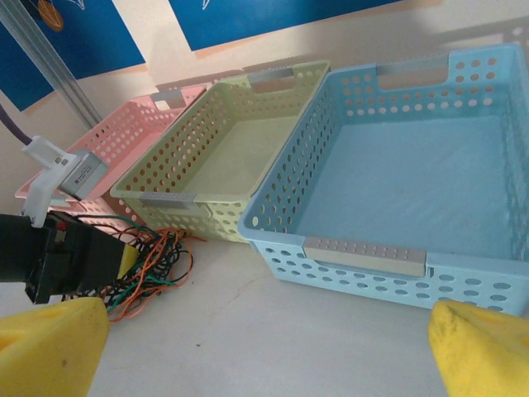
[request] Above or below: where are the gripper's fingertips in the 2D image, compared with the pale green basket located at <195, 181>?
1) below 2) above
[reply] 1
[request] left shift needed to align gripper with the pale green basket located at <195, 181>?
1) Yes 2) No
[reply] 1
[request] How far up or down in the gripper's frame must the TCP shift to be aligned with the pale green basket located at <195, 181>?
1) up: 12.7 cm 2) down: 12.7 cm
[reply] 2
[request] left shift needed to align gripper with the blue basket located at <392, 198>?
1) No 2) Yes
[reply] 1
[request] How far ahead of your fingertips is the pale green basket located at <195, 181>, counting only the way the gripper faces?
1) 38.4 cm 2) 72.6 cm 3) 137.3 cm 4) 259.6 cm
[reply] 1
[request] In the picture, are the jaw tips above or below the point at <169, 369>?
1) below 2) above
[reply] 2
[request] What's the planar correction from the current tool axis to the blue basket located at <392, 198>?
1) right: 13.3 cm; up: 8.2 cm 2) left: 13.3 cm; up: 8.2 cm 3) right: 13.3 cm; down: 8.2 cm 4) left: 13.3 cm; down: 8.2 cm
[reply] 3
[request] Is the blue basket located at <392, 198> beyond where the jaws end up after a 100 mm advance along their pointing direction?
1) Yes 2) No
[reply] 1
